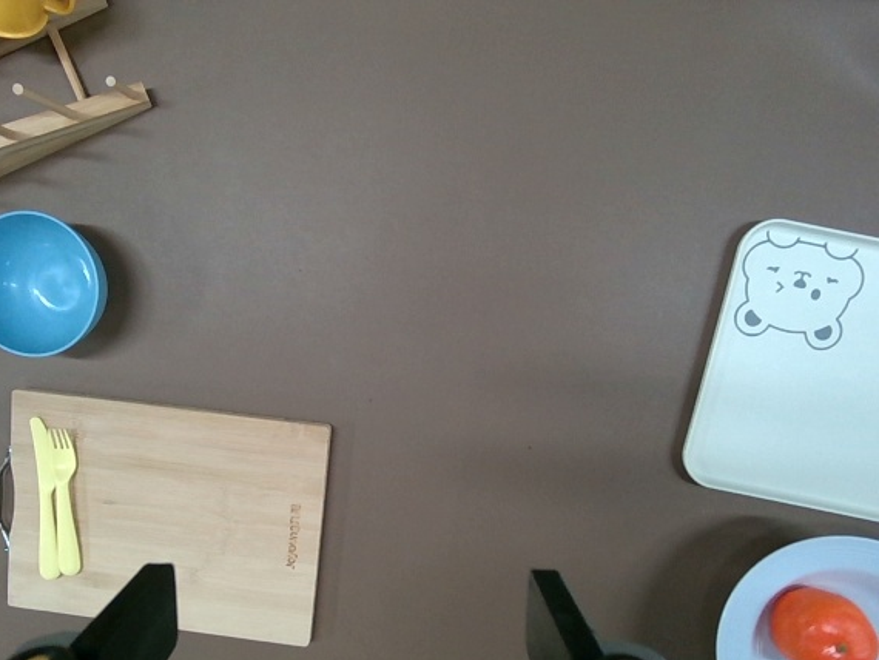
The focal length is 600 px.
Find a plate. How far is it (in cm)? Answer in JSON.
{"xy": [836, 563], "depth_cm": 59.1}
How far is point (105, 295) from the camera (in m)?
0.576
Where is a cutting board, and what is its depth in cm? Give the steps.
Location: (212, 494)
Edges: (13, 500), (320, 535)
Size in the image = √((320 − 13)² + (535 − 500)²) = 309 px
Actual size ≈ 32.6 cm
Depth = focal length × actual size ÷ size in the image = 600 × 32.6 ÷ 309 = 63.3 cm
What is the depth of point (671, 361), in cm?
59.1
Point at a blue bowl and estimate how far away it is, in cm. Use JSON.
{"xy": [34, 281], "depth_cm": 58.9}
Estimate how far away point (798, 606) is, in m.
0.578
